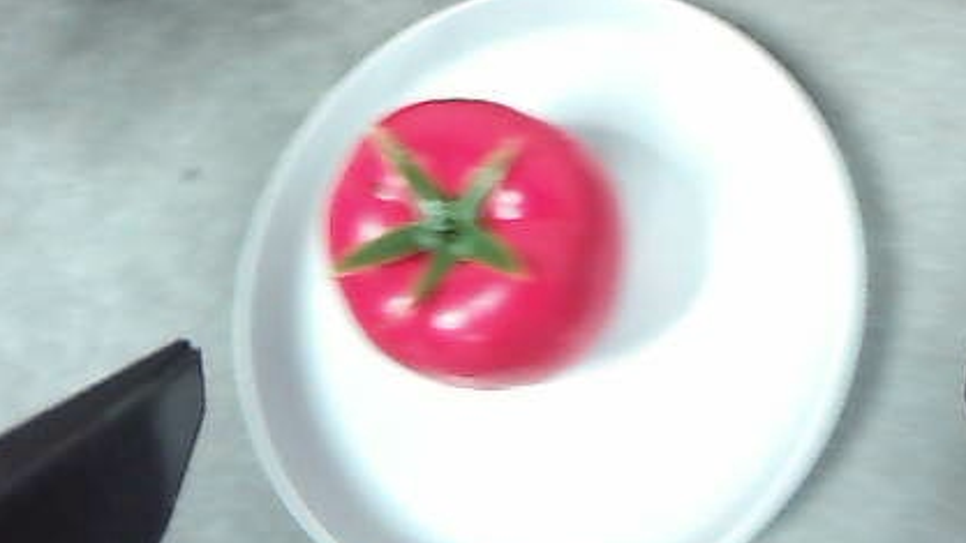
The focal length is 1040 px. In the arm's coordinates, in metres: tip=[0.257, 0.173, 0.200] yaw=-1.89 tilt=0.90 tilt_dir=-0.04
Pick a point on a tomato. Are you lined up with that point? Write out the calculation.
Tomato: at (474, 241)
Going straight down, the gripper lands at: (804, 532)
Gap right in the picture ≈ -0.064 m
Gap up in the picture ≈ 0.060 m
Picture right, in the arm's axes = (cos(yaw), sin(yaw)) = (cos(-1.89), sin(-1.89)) = (-0.314, -0.949)
Picture up, in the arm's axes = (-sin(yaw), cos(yaw)) = (0.949, -0.314)
Move = gap right × picture right + gap up × picture up = -0.064 × (-0.314, -0.949) + 0.060 × (0.949, -0.314) = (0.077, 0.042) m
Target = tip + move = (0.257, 0.173) + (0.077, 0.042) = (0.334, 0.215) m
Distance to move = √(0.077² + 0.042²) = 0.088 m
Lined up (within 0.02 m)? 0.088 ≥ 0.02, so no
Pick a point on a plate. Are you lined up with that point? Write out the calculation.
Plate: at (749, 333)
Going straight down, the gripper lands at: (804, 532)
Gap right in the picture ≈ -0.009 m
Gap up in the picture ≈ 0.051 m
Picture right, in the arm's axes = (cos(yaw), sin(yaw)) = (cos(-1.89), sin(-1.89)) = (-0.314, -0.949)
Picture up, in the arm's axes = (-sin(yaw), cos(yaw)) = (0.949, -0.314)
Move = gap right × picture right + gap up × picture up = -0.009 × (-0.314, -0.949) + 0.051 × (0.949, -0.314) = (0.051, -0.007) m
Target = tip + move = (0.257, 0.173) + (0.051, -0.007) = (0.308, 0.166) m
Distance to move = √(0.051² + (-0.007)²) = 0.051 m
Lined up (within 0.02 m)? 0.051 ≥ 0.02, so no
